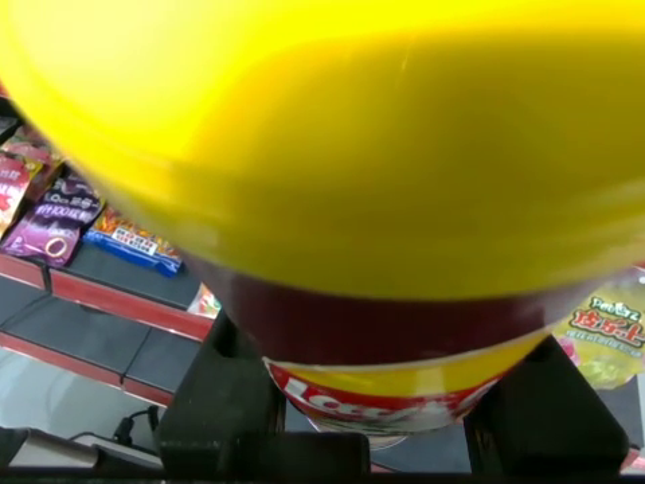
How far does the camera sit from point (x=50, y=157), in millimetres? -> 753 mm
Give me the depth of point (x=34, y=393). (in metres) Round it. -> 1.02 m
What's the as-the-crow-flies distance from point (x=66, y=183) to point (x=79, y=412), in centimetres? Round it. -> 56 cm
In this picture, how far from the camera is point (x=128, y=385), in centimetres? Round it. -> 99 cm
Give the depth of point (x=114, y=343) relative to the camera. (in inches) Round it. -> 40 in
